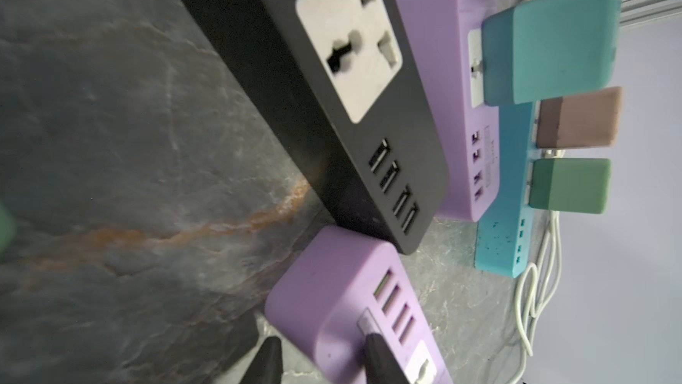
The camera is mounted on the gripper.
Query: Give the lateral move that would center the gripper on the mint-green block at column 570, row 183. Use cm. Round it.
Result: I'd say 21 cm right.
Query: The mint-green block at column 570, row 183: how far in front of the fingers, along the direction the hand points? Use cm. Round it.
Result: The mint-green block at column 570, row 183 is 13 cm ahead.
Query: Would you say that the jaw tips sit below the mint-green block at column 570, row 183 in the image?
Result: Yes.
